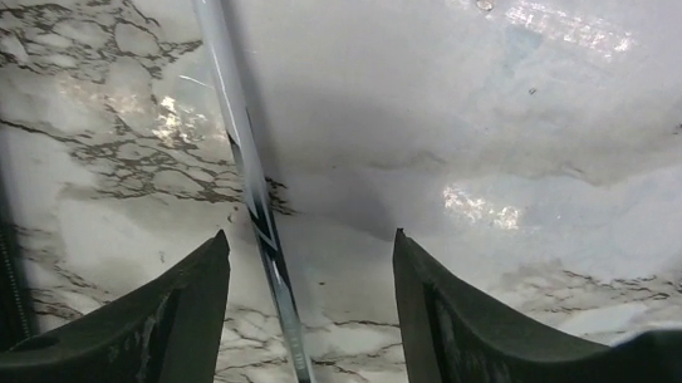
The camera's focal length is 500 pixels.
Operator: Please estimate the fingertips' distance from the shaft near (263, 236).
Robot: around 1.6 cm
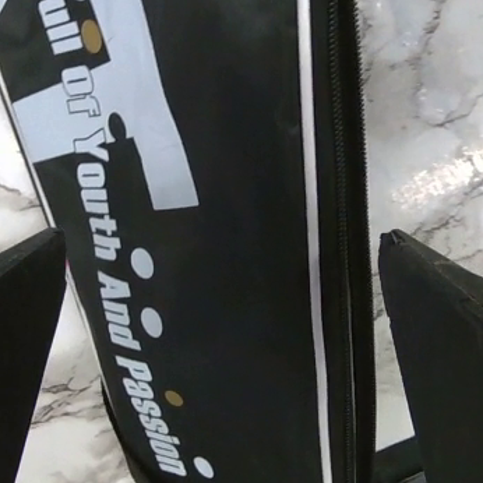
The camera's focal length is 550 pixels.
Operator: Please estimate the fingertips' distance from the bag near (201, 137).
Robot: around 3.2 cm
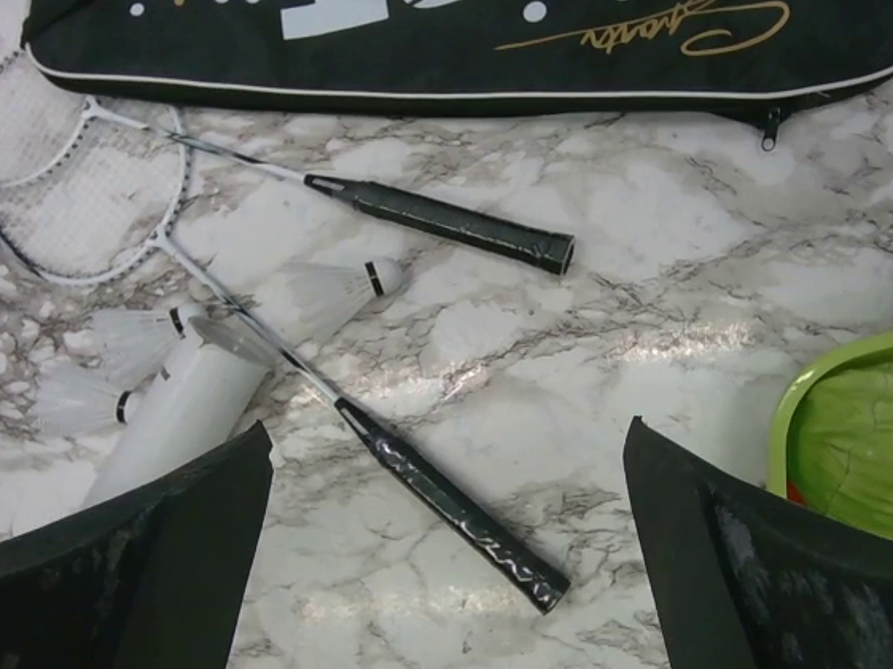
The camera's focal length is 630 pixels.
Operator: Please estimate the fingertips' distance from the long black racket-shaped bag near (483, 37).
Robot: around 39.5 cm
